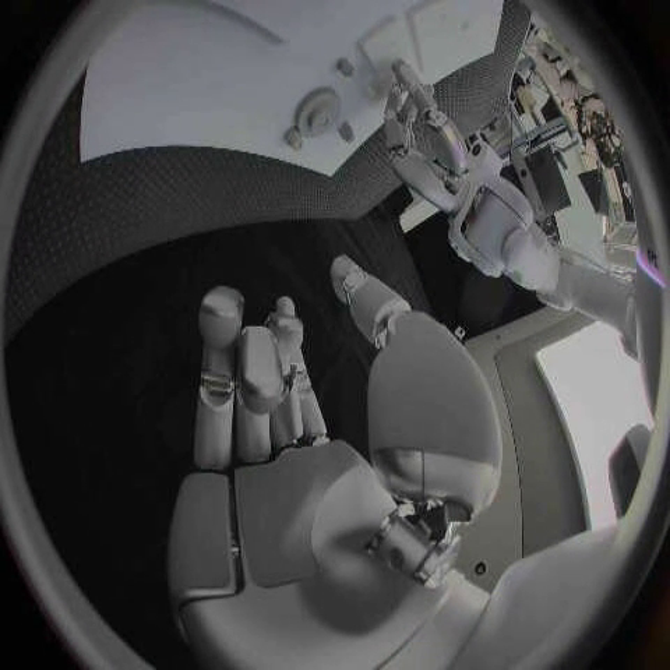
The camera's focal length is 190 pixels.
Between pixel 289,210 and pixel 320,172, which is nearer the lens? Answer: pixel 320,172
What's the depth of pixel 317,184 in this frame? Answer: 35.3cm
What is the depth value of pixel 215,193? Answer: 20.2cm
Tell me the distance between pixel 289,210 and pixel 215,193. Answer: 20.4cm
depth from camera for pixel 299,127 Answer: 17.6cm
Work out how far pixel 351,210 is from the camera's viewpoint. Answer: 61.3cm
